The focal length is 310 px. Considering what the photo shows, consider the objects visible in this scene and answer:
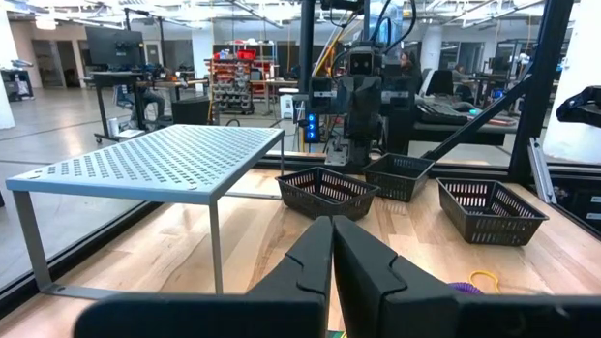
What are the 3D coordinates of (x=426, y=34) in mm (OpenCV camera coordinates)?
(1413, -1511, 3505)

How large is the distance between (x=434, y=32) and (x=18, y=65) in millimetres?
5229

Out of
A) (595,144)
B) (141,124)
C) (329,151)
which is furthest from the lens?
(141,124)

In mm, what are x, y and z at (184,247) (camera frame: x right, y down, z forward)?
(-165, 112, 445)

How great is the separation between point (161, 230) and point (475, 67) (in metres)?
3.958

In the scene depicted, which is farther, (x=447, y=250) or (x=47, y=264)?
(x=447, y=250)

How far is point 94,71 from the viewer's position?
3.458 metres

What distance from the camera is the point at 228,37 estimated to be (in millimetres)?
3964

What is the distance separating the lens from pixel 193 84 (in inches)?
158.51

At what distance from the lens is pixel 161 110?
149.75 inches

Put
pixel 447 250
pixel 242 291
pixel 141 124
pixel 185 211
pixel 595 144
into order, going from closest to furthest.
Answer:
pixel 242 291 < pixel 447 250 < pixel 185 211 < pixel 595 144 < pixel 141 124

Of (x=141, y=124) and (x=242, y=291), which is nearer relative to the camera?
(x=242, y=291)

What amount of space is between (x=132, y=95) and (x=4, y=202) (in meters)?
1.718

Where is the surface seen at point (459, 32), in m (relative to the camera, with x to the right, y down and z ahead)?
(1.761, -1.515, 3.453)

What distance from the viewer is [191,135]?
0.516 m

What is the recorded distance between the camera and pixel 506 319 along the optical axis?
0.116ft

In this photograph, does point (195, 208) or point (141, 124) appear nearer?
point (195, 208)

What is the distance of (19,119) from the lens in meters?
3.992

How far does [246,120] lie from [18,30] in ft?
10.897

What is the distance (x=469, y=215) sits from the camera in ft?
1.450

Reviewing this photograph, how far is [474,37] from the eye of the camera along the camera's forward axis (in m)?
3.444

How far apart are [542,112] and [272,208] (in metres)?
0.598

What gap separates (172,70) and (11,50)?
2096 millimetres
